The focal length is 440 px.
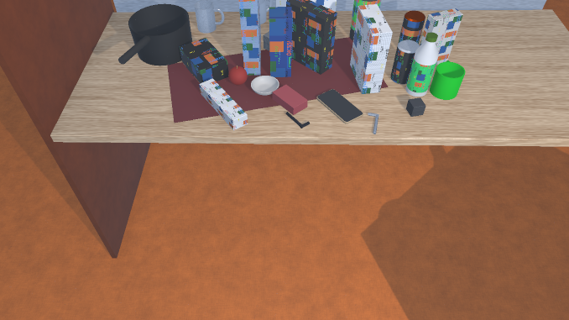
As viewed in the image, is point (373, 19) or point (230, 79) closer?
point (373, 19)

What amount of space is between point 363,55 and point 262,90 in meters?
0.323

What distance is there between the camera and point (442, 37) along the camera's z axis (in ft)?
4.562

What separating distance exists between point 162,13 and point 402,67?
84.1 cm

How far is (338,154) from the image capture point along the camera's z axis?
7.041ft

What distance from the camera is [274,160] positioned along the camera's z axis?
211.5cm

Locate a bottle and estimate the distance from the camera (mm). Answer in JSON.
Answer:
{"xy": [423, 66], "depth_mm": 1283}

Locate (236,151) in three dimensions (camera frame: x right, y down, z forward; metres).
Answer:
(-0.238, -0.041, 2.155)

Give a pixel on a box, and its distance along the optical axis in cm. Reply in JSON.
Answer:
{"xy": [223, 104], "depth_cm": 127.8}

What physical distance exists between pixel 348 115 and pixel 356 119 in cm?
2.5

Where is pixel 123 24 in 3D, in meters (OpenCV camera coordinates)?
(-0.607, -0.510, 1.643)

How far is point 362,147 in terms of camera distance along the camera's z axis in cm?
217.7

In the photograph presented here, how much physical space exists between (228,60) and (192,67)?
0.477 ft

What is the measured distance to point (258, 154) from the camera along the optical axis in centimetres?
214.4

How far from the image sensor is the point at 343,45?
154.4 centimetres

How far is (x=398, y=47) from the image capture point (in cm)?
133.1

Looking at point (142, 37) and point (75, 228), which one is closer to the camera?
point (142, 37)

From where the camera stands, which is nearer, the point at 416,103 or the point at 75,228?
the point at 416,103

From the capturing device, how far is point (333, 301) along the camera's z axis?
5.387ft
